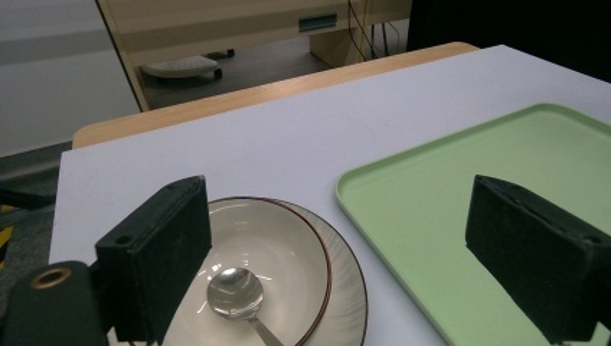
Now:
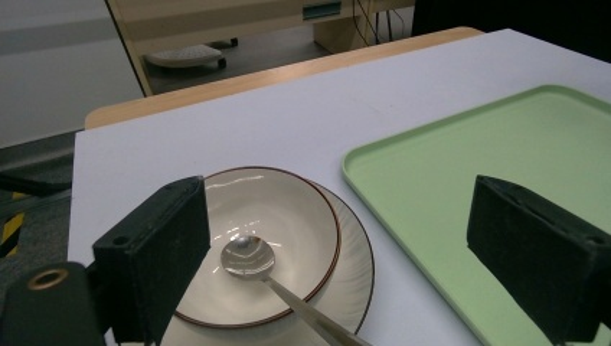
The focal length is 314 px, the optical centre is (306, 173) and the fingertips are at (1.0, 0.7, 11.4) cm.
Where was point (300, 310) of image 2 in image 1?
out of view
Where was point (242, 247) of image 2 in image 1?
[229, 283]
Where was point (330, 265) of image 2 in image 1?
[322, 305]
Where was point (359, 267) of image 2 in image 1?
[352, 302]
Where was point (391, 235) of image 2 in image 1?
[383, 262]
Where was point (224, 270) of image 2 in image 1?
[209, 307]
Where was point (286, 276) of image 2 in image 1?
[275, 313]
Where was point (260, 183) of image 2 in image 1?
[248, 213]
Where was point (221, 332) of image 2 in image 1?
out of view
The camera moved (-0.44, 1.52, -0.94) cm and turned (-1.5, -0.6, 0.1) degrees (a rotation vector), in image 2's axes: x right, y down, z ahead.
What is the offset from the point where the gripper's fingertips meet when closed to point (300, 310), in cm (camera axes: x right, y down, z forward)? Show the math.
In image 1: out of view, so can't triangulate
Depth by eye ≈ 14.8 cm
Right of the camera = (x - centre x) * depth / focal length = (300 - 306) * 14.8 / 314 = -0.3 cm
Down from the camera = (y - centre y) * depth / focal length = (310 - 173) * 14.8 / 314 = 6.5 cm
From the fingertips = (right, down, depth) - fingertips = (-0.3, 6.5, 14.8) - (1.0, 0.7, 11.4) = (-1.3, 5.8, 3.4) cm
If I closed now, would that point be between the fingertips? no
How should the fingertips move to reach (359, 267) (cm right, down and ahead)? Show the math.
In image 1: (352, 302)
Lens distortion: small
With the camera's turn undone = (352, 302) rotated by (1.5, 0.6, -0.1) degrees = (355, 293)
Disparity in y = 293 - 267 = 26 px
Pixels from centre = 293 - 173 = 120 px
Depth = (focal length * move down - pixels from centre * move ahead) / disparity = (314 * 1.52 - 120 * (-0.94)) / 26 = (477.28 - (-112.8)) / 26 = 590.08 / 26 = 22.7 cm
Right of the camera = (x - centre x) * depth / focal length = (359 - 306) * 22.7 / 314 = 3.8 cm
Down from the camera = (y - centre y) * depth / focal length = (267 - 173) * 22.7 / 314 = 6.8 cm
From the fingertips = (right, down, depth) - fingertips = (3.8, 6.8, 22.7) - (1.0, 0.7, 11.4) = (2.8, 6.1, 11.3) cm
If I closed now, would that point be between the fingertips? no
